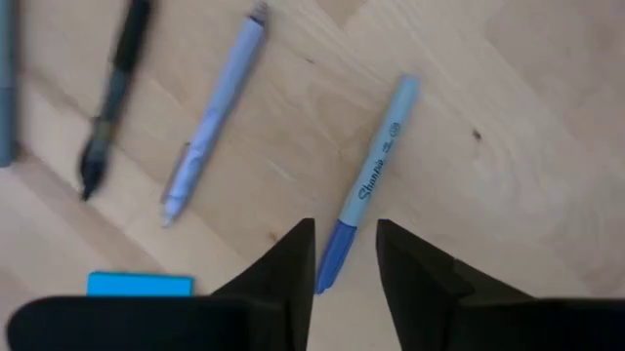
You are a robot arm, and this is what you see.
Question: Give me the range from the camera to the blue marker at (366,190).
A: 29 centimetres B: 18 centimetres
Answer: B: 18 centimetres

Question: Along the viewing direction, how far away is the spot at (420,165)?
A: 47 centimetres B: 11 centimetres C: 18 centimetres D: 29 centimetres
Answer: C: 18 centimetres

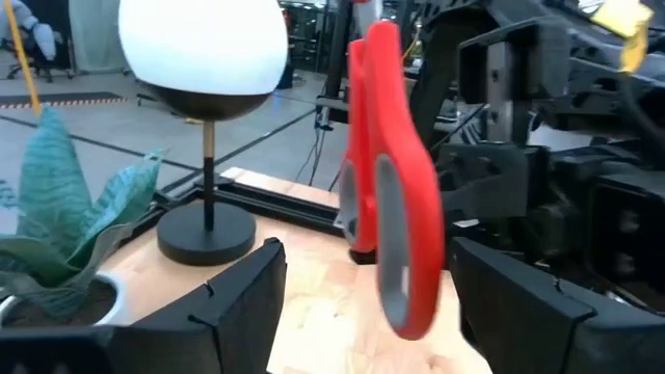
Question: Give me the range from the camera to the scissors at (394,197).
A: 10 centimetres B: 7 centimetres
Answer: A: 10 centimetres

Question: Along the viewing direction, how far away is the spot at (53,50)?
A: 311 centimetres B: 216 centimetres C: 446 centimetres D: 641 centimetres
Answer: C: 446 centimetres

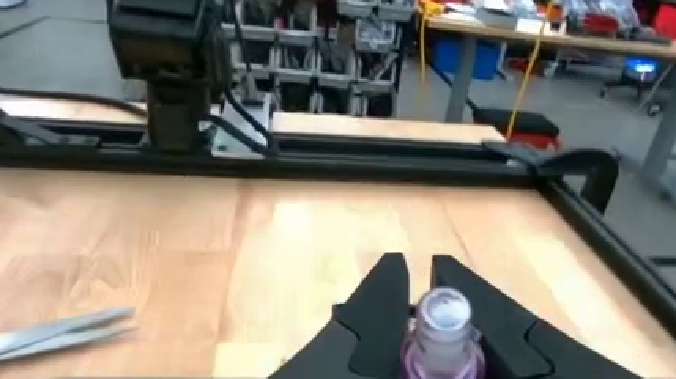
Question: Give me the range from the camera to the spot at (585,136).
A: 158 centimetres B: 319 centimetres C: 78 centimetres D: 39 centimetres
Answer: B: 319 centimetres

Question: Along the viewing direction, how far away is the slim purple-tinted pen at (442,348)?
A: 4 centimetres B: 7 centimetres
Answer: B: 7 centimetres

